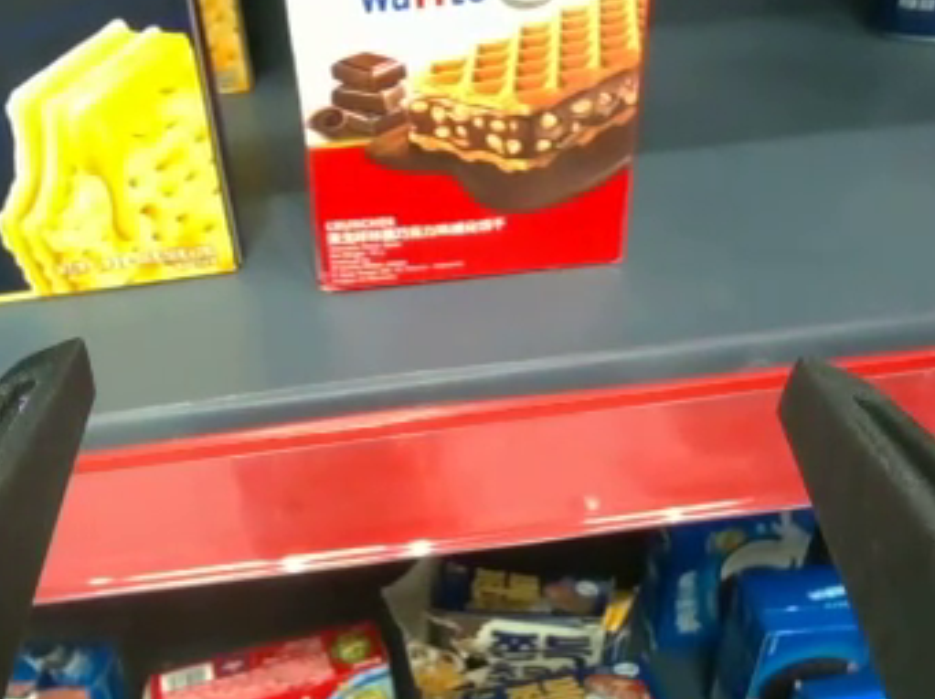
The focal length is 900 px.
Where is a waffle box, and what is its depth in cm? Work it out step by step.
Location: (464, 26)
Edges: (302, 109), (637, 109)
Span in pixels = 637 − 302 = 335 px
Real span ≈ 9.7 cm
Distance = focal length × real span / span in pixels = 900 × 9.7 / 335 = 26.1 cm
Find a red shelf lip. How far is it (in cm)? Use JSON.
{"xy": [440, 478], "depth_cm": 25.2}
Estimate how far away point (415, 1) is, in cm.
23.6
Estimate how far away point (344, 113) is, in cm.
25.5
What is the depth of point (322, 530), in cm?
25.4
